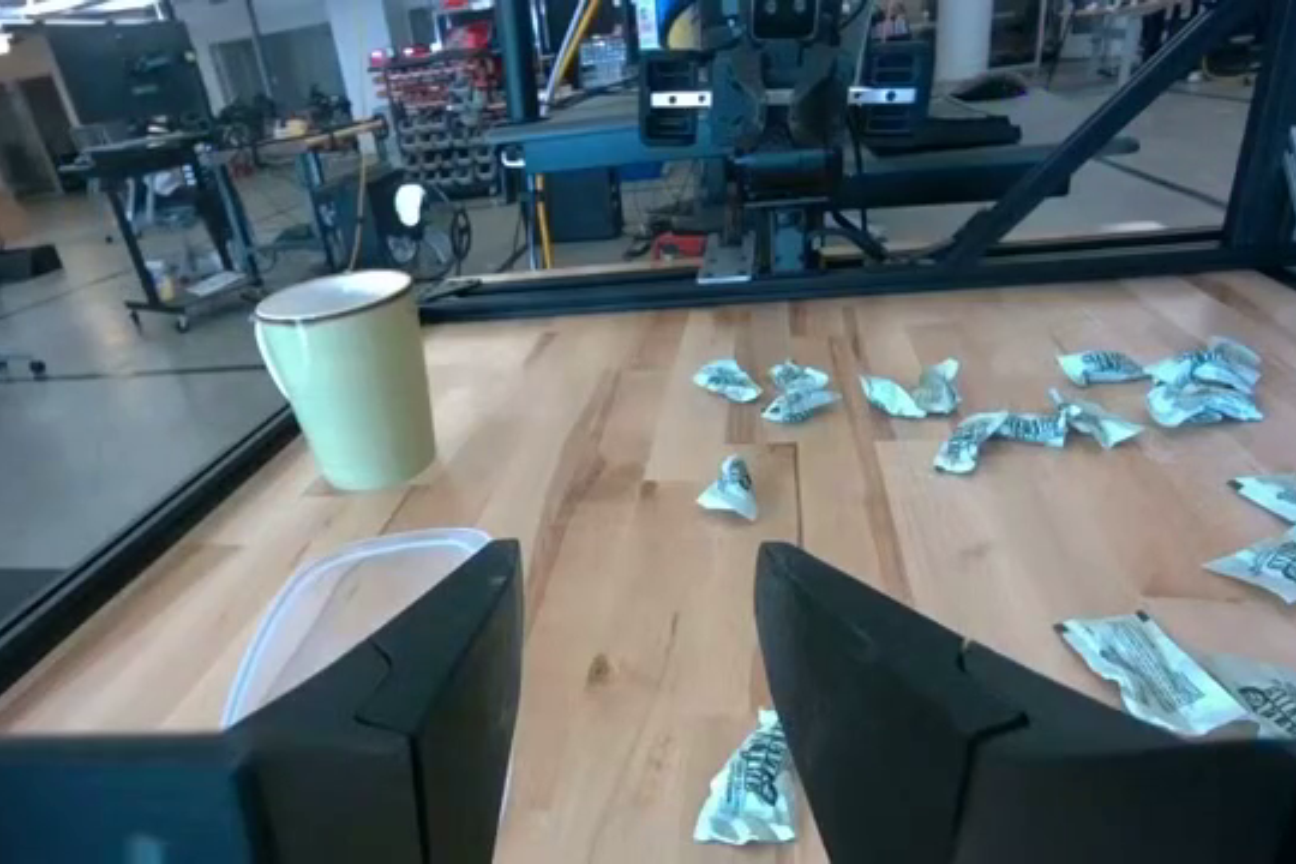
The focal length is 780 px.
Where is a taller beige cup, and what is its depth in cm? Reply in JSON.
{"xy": [337, 325], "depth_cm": 37.3}
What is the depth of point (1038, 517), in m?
0.292
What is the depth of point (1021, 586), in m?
0.265
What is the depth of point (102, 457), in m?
2.285
